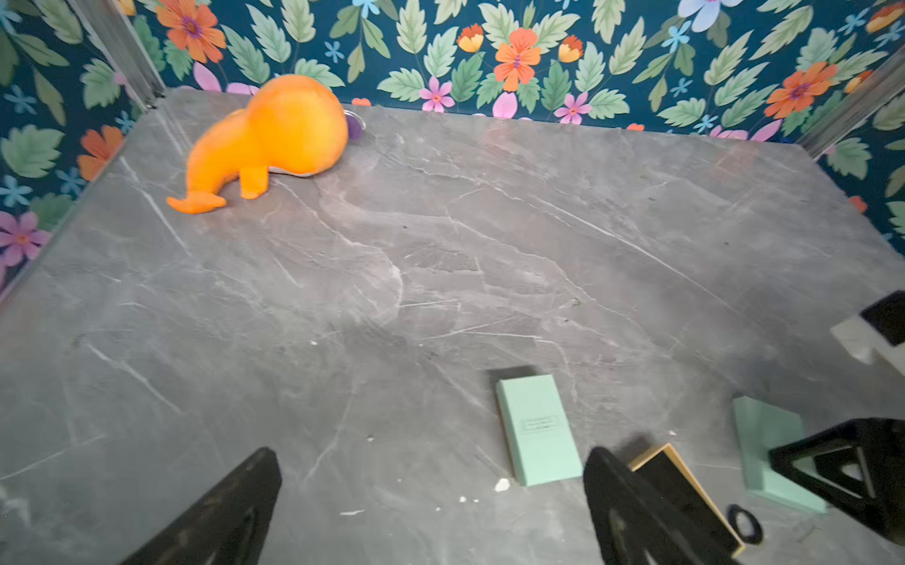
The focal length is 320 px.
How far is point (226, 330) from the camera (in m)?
0.32
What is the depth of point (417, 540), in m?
0.25
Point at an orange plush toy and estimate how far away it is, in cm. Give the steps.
Pixel: (287, 134)
Edges: (187, 169), (341, 107)
Apparent size = √((341 - 187)² + (169 - 107)²) = 166 px
Physical size ≈ 19.3 cm
Depth = focal length × physical size / apparent size = 320 × 19.3 / 166 = 37.2 cm
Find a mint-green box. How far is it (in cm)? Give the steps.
Pixel: (538, 434)
Edges: (507, 436), (568, 422)
Apparent size = √((568 - 507)² + (436 - 422)²) = 63 px
Physical size ≈ 5.4 cm
Depth = focal length × physical size / apparent size = 320 × 5.4 / 63 = 27.4 cm
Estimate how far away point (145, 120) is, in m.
0.46
